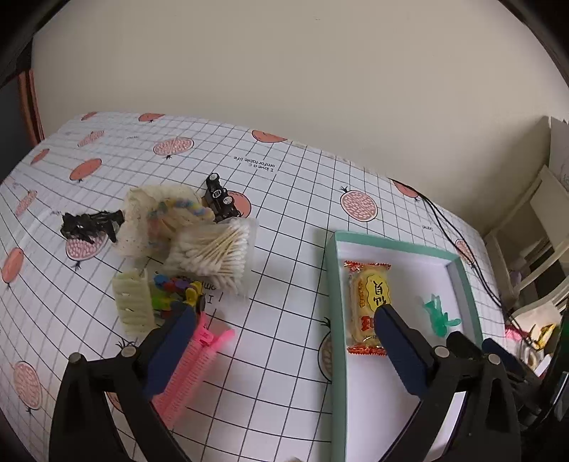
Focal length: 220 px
<question>Say the depth of the surface at 306,162. I need it in metres.</question>
<answer>0.348</answer>
<question>Depth of the surface at 430,243 from the viewer? I need it in metres.</question>
<answer>0.306</answer>
<question>What's the range from the camera to the surface at 221,216? I need it in metres.</question>
<answer>0.215</answer>
<question>What is the distance between the camera and the surface at 346,421? I need it in metres.</question>
<answer>0.120</answer>
